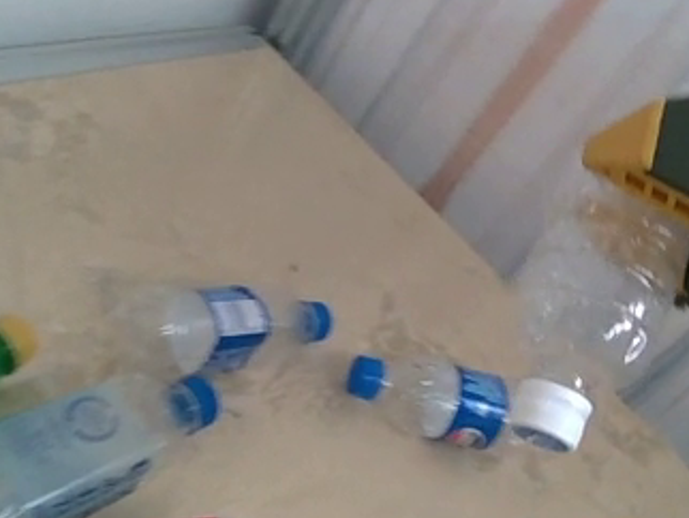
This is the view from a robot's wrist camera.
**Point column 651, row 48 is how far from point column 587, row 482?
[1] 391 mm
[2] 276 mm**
1

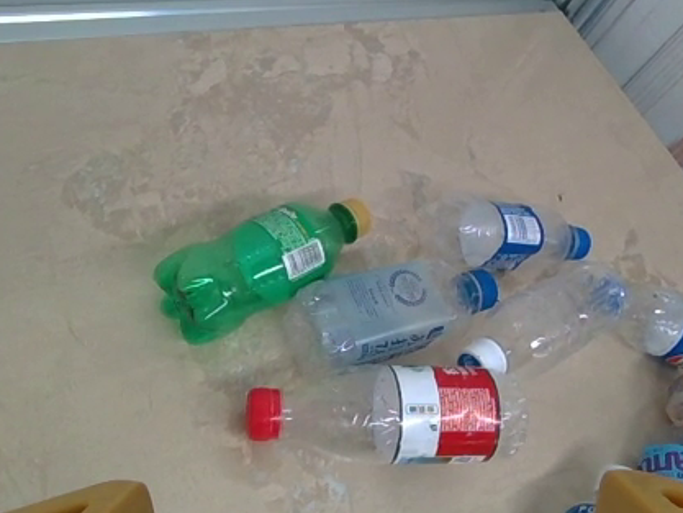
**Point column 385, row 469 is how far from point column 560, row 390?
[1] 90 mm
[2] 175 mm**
2

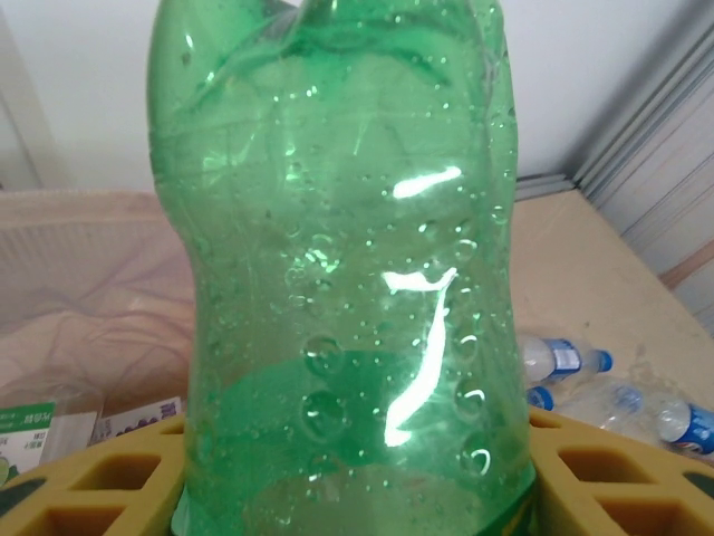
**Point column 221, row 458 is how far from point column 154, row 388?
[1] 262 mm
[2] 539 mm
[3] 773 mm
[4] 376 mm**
4

